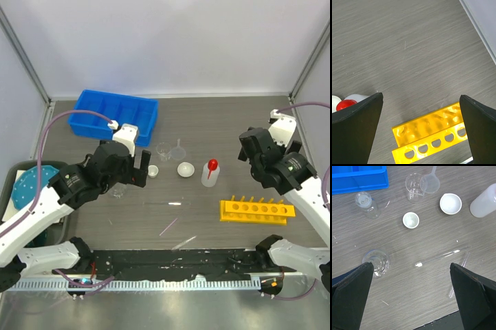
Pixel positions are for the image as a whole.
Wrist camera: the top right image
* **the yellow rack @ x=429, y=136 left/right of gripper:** right
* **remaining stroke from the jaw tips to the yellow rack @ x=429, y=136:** 1.5 centimeters
